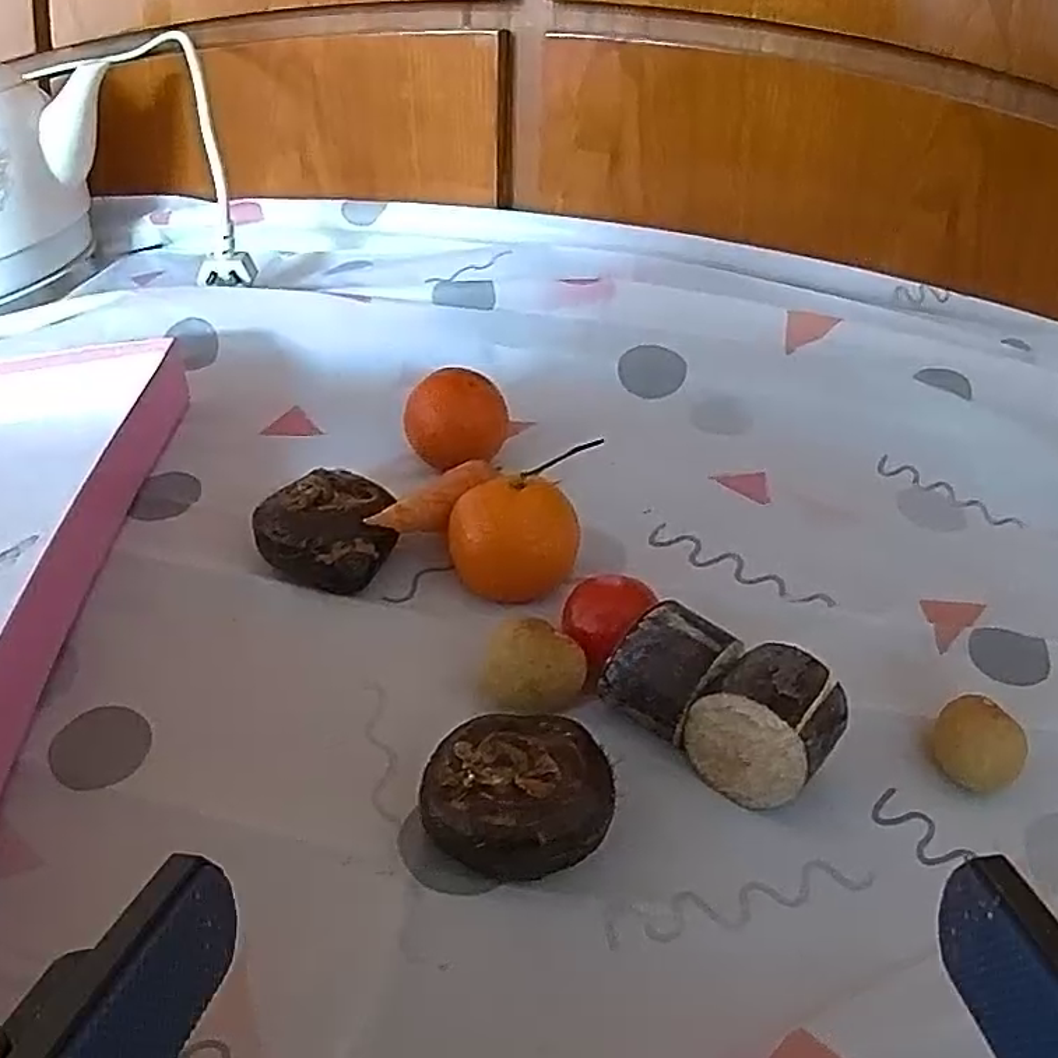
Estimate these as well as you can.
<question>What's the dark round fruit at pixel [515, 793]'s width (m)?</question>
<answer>I'd say 0.044 m.</answer>
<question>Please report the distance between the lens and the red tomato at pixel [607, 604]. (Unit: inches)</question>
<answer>The red tomato at pixel [607, 604] sits about 9.5 in away.</answer>
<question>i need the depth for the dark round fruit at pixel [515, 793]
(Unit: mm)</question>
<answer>It's 188 mm away.</answer>
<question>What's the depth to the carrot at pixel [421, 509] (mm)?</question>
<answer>267 mm or so.</answer>
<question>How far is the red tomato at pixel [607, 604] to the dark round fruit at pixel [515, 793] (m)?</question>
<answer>The distance is about 0.071 m.</answer>
